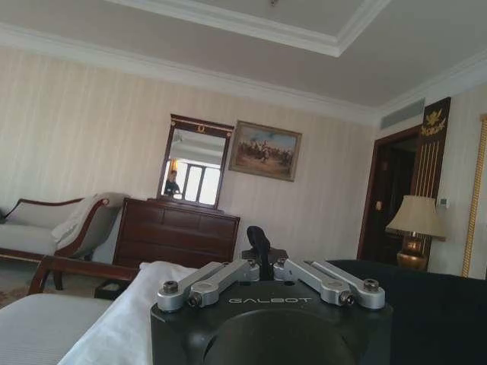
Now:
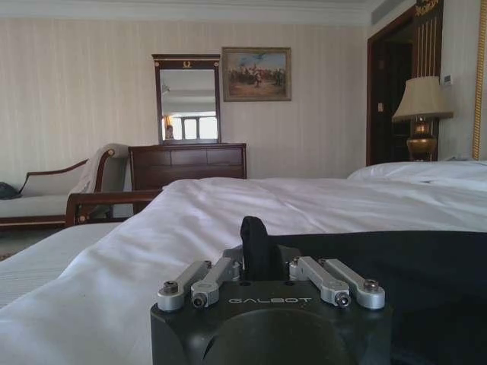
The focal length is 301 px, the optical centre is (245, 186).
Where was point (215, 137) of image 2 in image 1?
[213, 200]
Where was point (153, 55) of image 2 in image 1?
[171, 115]
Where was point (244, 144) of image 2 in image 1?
[238, 218]
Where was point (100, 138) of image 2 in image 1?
[100, 180]
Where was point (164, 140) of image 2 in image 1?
[162, 195]
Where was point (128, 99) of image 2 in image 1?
[137, 149]
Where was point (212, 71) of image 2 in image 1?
[224, 139]
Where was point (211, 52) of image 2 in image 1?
[226, 123]
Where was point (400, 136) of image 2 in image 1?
[394, 238]
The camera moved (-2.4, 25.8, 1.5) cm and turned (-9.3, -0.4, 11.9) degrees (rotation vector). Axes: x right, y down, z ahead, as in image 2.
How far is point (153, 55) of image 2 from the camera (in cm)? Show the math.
In image 1: (171, 115)
Lens distortion: small
Without the rotation = (171, 115) rotated by (9.3, 0.4, -11.9) degrees = (151, 79)
Parallax in y = 79 − 55 = 24 px
Pixels from centre = 79 − 186 = -107 px
Depth = (focal length × move down − pixels from centre × move ahead) / parallax = (301 × 25.8 − (-107) × 1.5) / 24 = (7765.8 − (-160.5)) / 24 = 7926.3 / 24 = 330.3 cm
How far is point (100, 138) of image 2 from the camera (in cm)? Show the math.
In image 1: (100, 180)
Lens distortion: small
Without the rotation = (100, 180) rotated by (9.3, 0.4, -11.9) degrees = (98, 161)
Parallax in y = 161 − 138 = 23 px
Pixels from centre = 161 − 186 = -25 px
Depth = (focal length × move down − pixels from centre × move ahead) / parallax = (301 × 25.8 − (-25) × 1.5) / 23 = (7765.8 − (-37.5)) / 23 = 7803.3 / 23 = 339.3 cm
